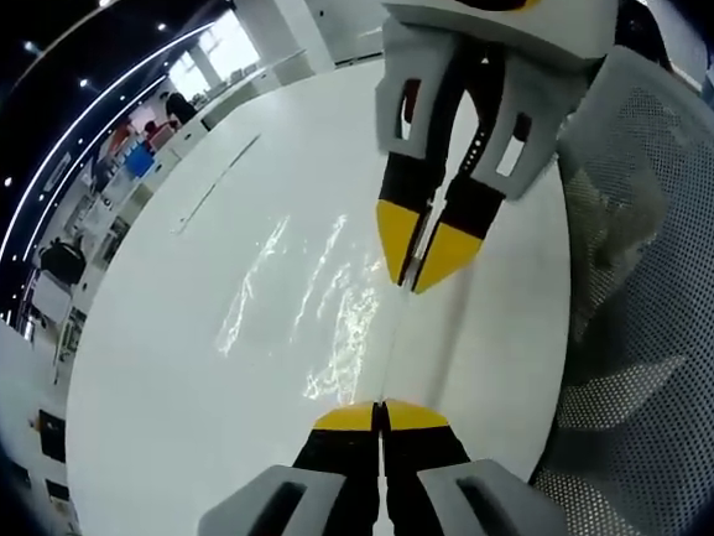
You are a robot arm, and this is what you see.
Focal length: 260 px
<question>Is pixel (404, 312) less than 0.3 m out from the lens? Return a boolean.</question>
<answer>True</answer>
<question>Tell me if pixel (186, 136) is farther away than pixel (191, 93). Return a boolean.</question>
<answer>False</answer>
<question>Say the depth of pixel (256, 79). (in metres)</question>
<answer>Roughly 2.376 m.</answer>
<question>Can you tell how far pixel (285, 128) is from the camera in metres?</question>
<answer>Roughly 0.506 m.</answer>
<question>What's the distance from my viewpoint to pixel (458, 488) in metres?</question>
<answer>Roughly 0.045 m.</answer>
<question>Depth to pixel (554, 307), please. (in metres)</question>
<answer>Roughly 0.145 m.</answer>
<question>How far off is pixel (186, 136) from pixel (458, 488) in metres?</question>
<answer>Roughly 2.794 m.</answer>
